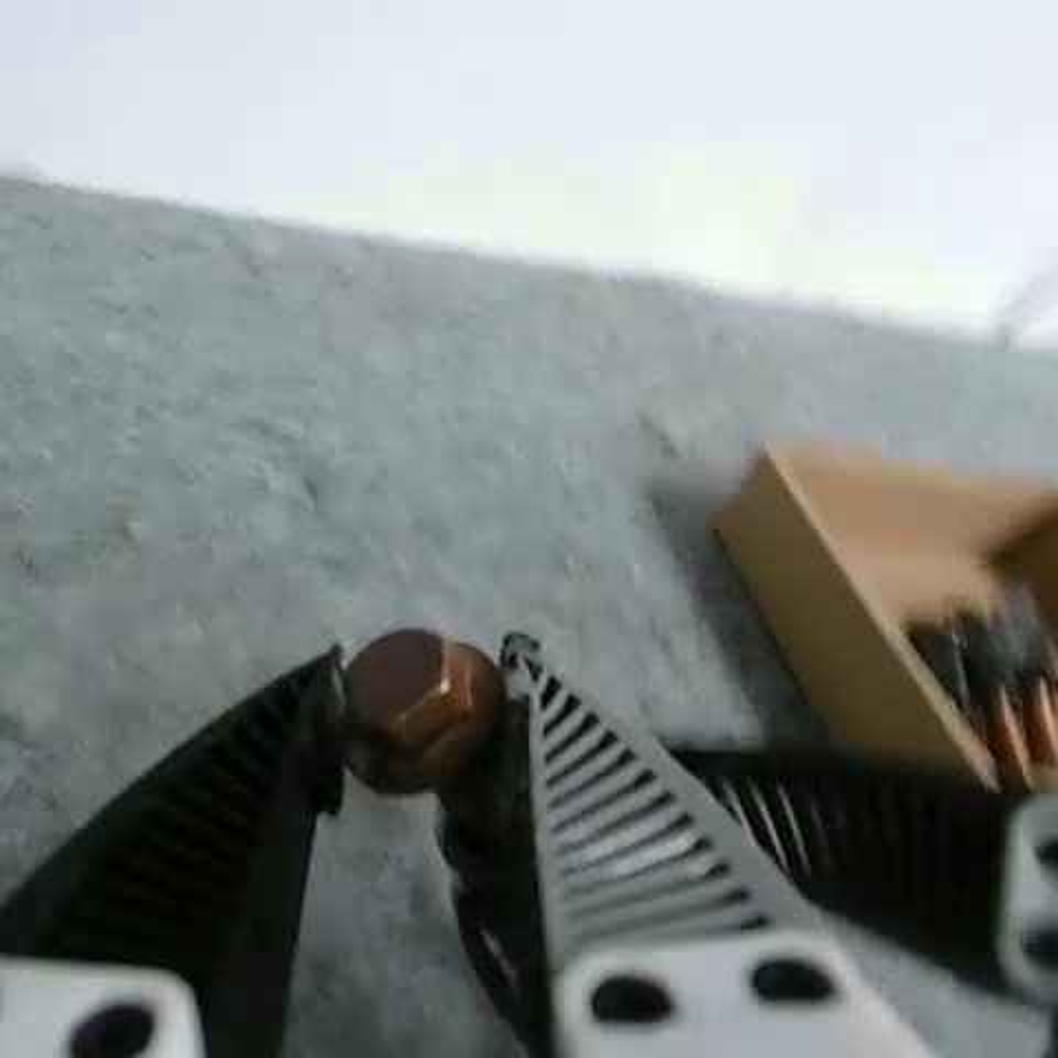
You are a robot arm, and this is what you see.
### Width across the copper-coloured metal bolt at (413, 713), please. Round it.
2 cm

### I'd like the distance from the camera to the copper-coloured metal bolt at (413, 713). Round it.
12 cm

